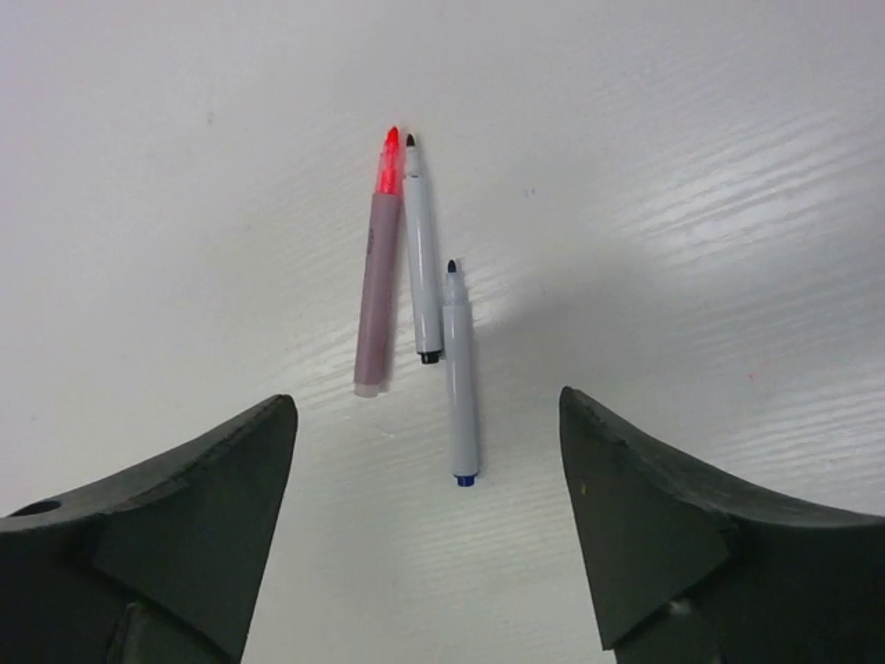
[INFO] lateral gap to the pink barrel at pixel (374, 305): 0.022m to the left
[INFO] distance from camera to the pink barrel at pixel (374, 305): 0.215m
